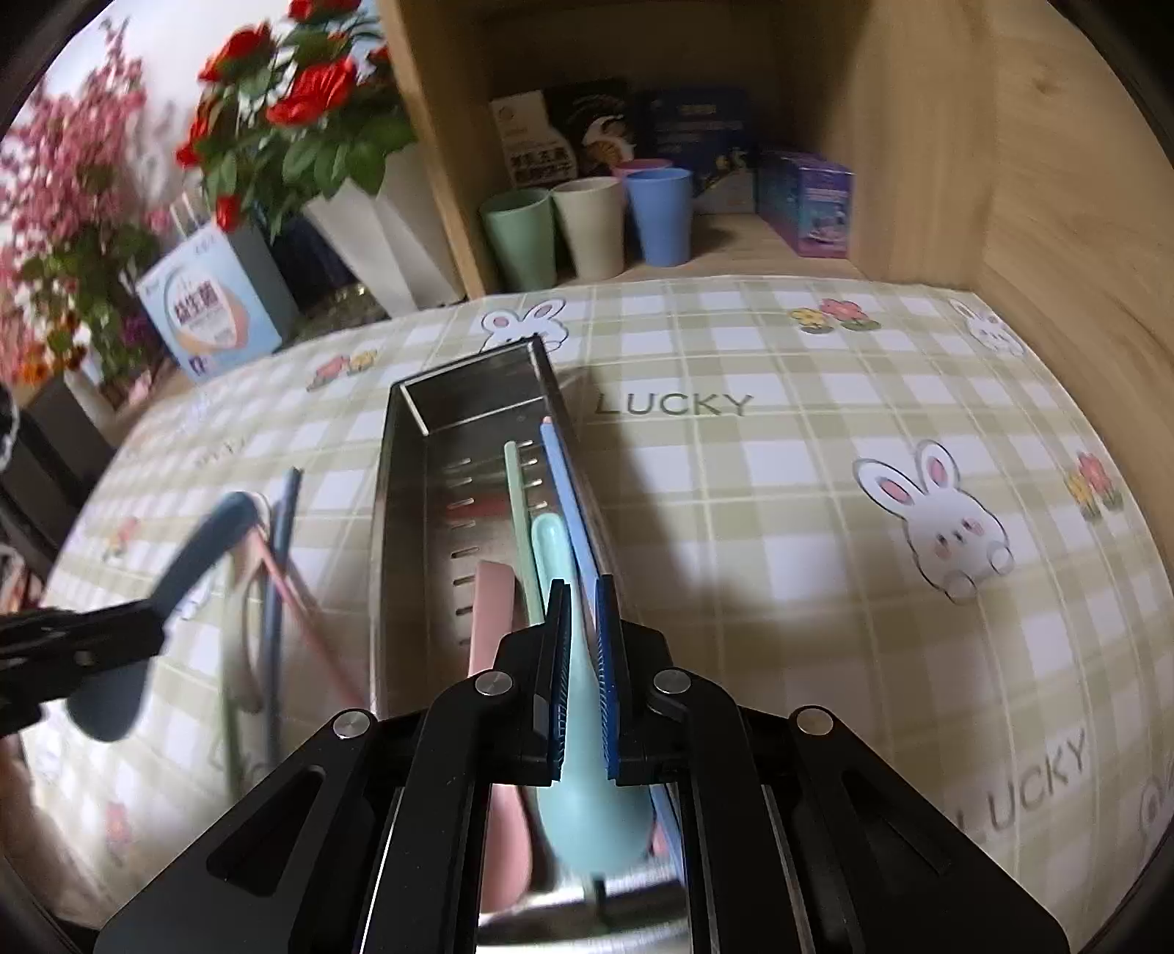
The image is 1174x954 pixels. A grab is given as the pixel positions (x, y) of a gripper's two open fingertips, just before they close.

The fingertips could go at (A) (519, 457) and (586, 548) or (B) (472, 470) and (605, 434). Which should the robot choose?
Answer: B

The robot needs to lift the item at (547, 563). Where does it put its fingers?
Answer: [[488, 511], [610, 476]]

